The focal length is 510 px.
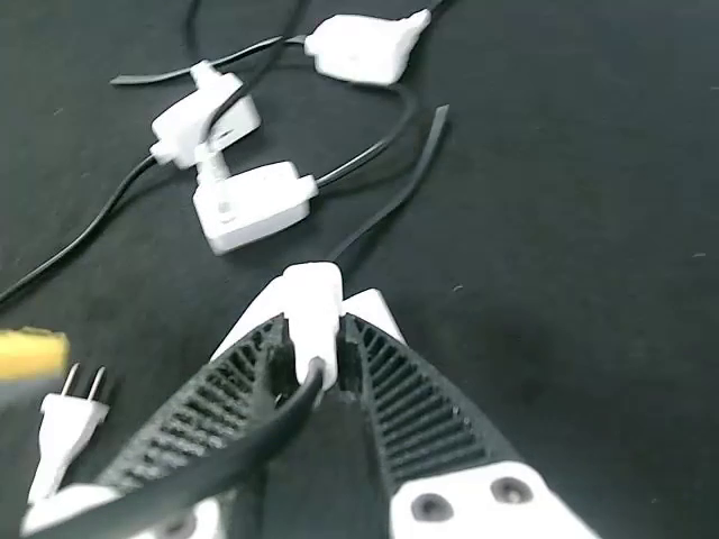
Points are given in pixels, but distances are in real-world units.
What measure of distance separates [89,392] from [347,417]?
4.57 inches

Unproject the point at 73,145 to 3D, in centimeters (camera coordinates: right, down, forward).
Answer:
(-16.8, -7.0, 30.8)

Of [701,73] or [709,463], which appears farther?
[701,73]

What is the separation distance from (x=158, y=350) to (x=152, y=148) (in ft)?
0.375

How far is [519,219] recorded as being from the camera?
0.816 feet

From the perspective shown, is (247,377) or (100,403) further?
(100,403)

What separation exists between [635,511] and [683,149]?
0.584ft

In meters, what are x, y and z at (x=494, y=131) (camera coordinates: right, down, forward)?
(0.077, -0.071, 0.278)

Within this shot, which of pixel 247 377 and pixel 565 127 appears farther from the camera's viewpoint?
pixel 565 127

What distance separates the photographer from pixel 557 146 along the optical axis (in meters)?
0.268

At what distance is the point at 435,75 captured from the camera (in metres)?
0.305

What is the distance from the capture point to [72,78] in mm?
341

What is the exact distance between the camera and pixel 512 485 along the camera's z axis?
0.265 ft

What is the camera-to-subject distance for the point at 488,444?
0.288 feet

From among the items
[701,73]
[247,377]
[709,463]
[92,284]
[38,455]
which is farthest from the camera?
[701,73]

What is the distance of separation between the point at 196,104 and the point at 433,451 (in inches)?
9.43

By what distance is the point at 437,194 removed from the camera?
0.261 m

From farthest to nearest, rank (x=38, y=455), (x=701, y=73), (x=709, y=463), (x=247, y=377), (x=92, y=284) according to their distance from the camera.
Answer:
(x=701, y=73) → (x=92, y=284) → (x=38, y=455) → (x=709, y=463) → (x=247, y=377)

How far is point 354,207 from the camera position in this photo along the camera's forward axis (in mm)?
263

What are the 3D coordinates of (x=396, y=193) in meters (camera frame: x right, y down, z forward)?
(0.022, -0.035, 0.265)

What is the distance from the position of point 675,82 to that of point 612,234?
11.2 cm

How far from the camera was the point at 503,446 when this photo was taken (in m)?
0.087

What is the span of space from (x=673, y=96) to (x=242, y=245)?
24.5cm
